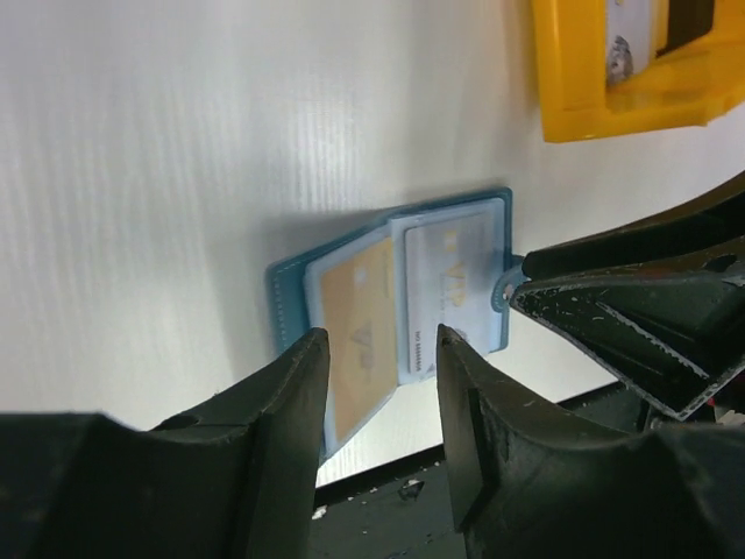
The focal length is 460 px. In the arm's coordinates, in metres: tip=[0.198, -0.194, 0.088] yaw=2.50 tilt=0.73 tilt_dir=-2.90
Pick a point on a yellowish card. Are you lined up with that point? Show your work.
Yellowish card: at (357, 296)
Where the gripper would land, going straight down: (331, 299)
Offset right in the image ≈ 0.017 m
Offset up in the image ≈ -0.005 m
Image right, in the arm's axes = (cos(yaw), sin(yaw)) = (cos(2.50), sin(2.50)) = (-0.801, 0.598)
Image up, in the arm's axes = (-sin(yaw), cos(yaw)) = (-0.598, -0.801)
Move = offset right × image right + offset up × image up = 0.017 × (-0.801, 0.598) + (-0.005) × (-0.598, -0.801) = (-0.011, 0.014) m
Goal = tip + move = (0.198, -0.194) + (-0.011, 0.014) = (0.187, -0.180) m
Distance to move = √((-0.011)² + 0.014²) = 0.018 m
Lined up (within 0.02 m)? 0.018 < 0.02, so yes
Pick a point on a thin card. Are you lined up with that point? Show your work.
Thin card: at (448, 253)
Where the gripper would land, going straight down: (331, 299)
Offset right in the image ≈ 0.079 m
Offset up in the image ≈ 0.001 m
Image right, in the arm's axes = (cos(yaw), sin(yaw)) = (cos(2.50), sin(2.50)) = (-0.801, 0.598)
Image up, in the arm's axes = (-sin(yaw), cos(yaw)) = (-0.598, -0.801)
Move = offset right × image right + offset up × image up = 0.079 × (-0.801, 0.598) + 0.001 × (-0.598, -0.801) = (-0.064, 0.046) m
Goal = tip + move = (0.198, -0.194) + (-0.064, 0.046) = (0.134, -0.148) m
Distance to move = √((-0.064)² + 0.046²) = 0.079 m
Lined up (within 0.02 m)? 0.079 ≥ 0.02, so no
